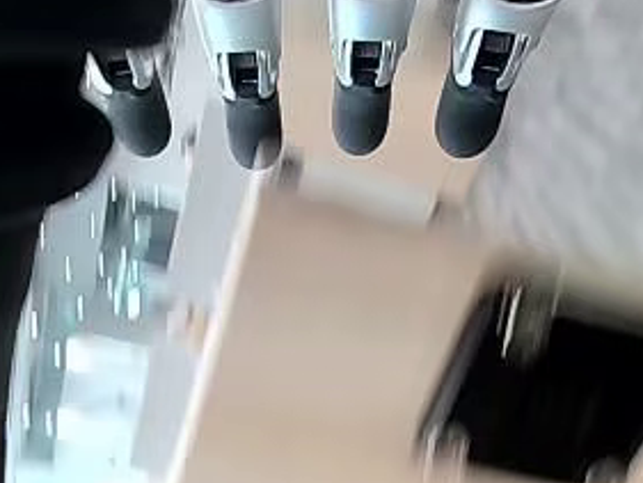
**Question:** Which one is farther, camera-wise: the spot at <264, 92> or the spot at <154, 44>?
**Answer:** spot at <264, 92>

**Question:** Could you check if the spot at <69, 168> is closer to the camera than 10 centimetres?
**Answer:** Yes

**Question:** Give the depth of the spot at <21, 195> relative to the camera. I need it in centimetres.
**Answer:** 6.0

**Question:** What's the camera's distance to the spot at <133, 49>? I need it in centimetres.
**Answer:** 7.3

